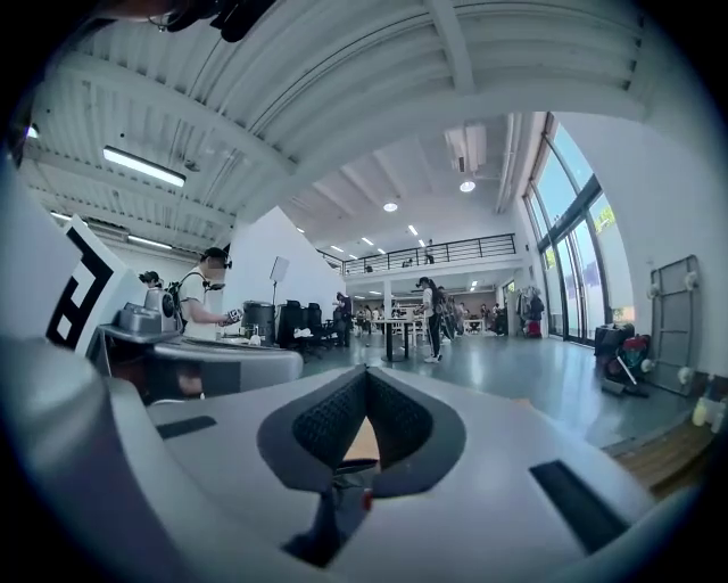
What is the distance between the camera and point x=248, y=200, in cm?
236.9
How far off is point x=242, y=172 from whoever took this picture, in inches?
69.1
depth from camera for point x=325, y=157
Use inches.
59.5
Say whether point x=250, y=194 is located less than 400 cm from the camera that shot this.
yep
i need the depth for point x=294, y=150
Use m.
1.585
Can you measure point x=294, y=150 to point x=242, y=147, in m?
0.577
